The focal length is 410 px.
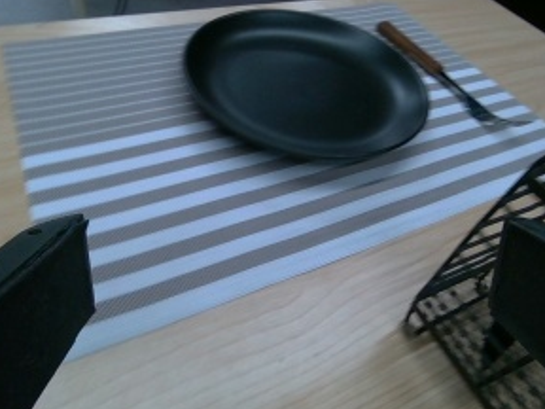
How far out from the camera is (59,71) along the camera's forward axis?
1.118ft

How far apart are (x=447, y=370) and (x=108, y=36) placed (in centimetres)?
39.0

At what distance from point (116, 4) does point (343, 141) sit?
5.715 ft

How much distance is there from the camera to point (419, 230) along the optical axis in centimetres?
29.3

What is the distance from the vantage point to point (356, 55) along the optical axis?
0.403 metres

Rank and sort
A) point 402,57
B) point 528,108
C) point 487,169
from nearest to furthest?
point 487,169
point 402,57
point 528,108

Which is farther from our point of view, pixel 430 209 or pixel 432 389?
pixel 430 209

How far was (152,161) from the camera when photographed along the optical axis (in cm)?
29.2

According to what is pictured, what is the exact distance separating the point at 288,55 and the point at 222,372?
0.298 meters

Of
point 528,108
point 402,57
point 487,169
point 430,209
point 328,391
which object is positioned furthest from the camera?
point 528,108

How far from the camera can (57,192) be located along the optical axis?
0.262m

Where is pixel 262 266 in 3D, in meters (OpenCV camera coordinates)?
(-0.007, 0.038, 0.252)

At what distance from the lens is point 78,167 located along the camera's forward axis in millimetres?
277

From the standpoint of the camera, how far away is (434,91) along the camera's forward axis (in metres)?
0.412

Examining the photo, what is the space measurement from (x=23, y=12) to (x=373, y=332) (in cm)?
191.3

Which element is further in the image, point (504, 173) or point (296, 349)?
point (504, 173)

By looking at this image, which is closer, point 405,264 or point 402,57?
point 405,264

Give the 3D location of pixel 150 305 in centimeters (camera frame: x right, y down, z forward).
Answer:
(-6.8, 5.6, 22.4)

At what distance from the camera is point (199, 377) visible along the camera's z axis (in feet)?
0.673

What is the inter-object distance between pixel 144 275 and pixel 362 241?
0.465 ft

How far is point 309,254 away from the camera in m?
0.263

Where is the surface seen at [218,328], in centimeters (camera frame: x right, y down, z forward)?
(-3.0, 6.8, 22.3)

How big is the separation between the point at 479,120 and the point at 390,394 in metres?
0.283
